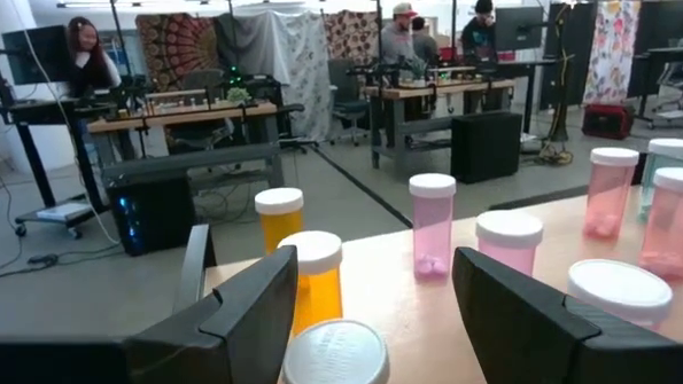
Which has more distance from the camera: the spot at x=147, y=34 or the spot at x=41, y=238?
I'd go with the spot at x=147, y=34.

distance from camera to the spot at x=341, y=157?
Somewhere near 429 centimeters.

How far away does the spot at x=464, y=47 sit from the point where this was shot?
363 centimeters or so.

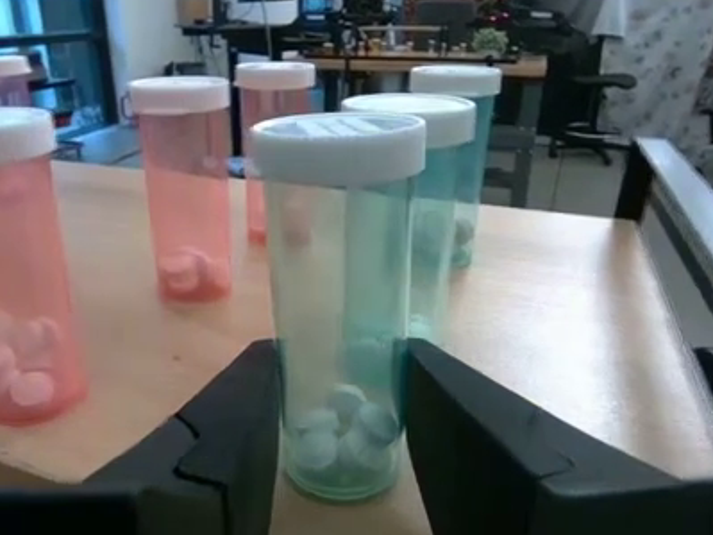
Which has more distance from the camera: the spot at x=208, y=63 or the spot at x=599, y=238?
I'd go with the spot at x=208, y=63.

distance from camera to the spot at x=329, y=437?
Somewhere near 10 centimeters.

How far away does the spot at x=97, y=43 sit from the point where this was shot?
453 centimeters or so.

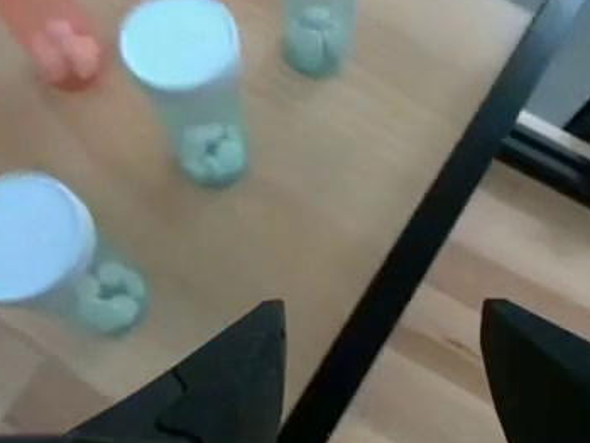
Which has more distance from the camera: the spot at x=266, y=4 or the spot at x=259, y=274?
I'd go with the spot at x=266, y=4.

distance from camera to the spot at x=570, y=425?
Somewhere near 7 centimeters.

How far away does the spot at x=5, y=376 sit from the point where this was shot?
31 centimeters or so.

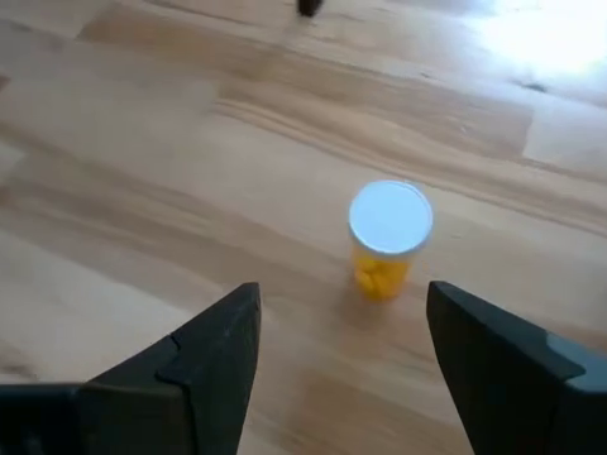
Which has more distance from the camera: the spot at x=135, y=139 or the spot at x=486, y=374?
I'd go with the spot at x=135, y=139.

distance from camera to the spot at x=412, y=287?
Somewhere near 18 centimeters.

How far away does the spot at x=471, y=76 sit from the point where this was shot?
23 centimeters or so.

